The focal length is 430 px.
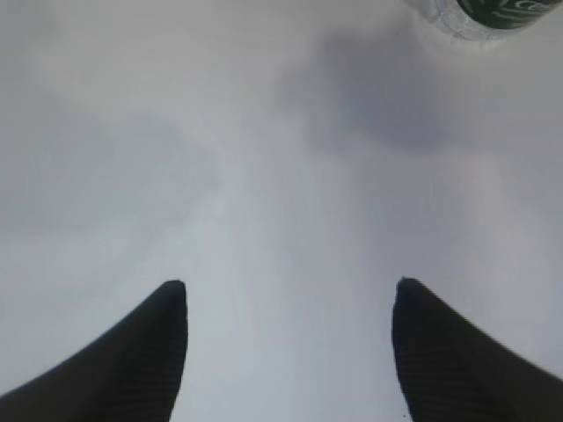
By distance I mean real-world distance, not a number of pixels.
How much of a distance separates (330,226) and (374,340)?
0.07 metres

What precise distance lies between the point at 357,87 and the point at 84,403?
0.692 feet

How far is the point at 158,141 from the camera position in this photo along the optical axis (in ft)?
0.80

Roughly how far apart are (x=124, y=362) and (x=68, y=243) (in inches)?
7.49

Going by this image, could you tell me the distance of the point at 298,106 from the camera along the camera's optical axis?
24.2 centimetres

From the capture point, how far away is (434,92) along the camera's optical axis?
0.24m

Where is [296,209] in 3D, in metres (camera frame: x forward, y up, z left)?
(0.244, -0.007, -0.008)

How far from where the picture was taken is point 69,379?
73 millimetres

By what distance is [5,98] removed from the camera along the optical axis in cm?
24.3

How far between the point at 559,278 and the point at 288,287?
152mm

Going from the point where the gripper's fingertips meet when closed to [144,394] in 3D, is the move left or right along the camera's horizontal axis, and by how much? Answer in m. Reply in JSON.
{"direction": "left", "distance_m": 0.030}

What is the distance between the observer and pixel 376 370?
24.8 centimetres

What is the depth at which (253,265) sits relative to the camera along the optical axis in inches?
9.67

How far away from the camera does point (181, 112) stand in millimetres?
242

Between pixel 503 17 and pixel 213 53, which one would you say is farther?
pixel 213 53

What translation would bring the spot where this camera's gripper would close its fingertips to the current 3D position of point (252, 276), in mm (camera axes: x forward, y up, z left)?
(125, -14, 19)

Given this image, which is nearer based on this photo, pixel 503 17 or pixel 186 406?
pixel 503 17

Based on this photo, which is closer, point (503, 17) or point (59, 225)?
point (503, 17)

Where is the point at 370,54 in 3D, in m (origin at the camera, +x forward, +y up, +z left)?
(0.241, 0.079, -0.049)

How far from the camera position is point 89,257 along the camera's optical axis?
246mm

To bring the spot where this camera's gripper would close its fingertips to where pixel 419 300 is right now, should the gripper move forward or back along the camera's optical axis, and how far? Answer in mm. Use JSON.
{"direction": "back", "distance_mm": 17}

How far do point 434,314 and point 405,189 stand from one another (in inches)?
6.07

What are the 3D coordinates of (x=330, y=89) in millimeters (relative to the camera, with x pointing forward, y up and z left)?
(241, 60, -27)

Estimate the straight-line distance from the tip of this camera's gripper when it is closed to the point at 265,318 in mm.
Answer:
132

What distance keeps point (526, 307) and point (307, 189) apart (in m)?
0.14
